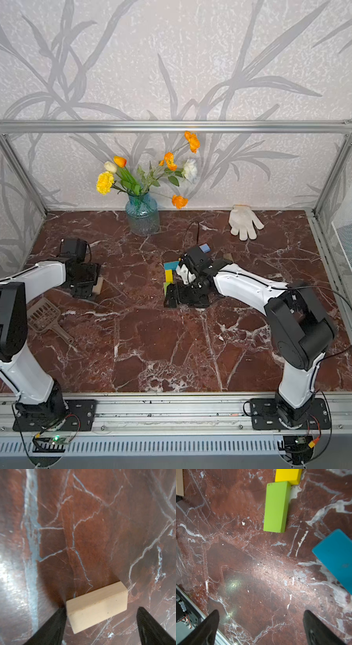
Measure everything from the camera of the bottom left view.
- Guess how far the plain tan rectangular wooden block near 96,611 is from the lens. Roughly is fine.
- Approx. 9 cm
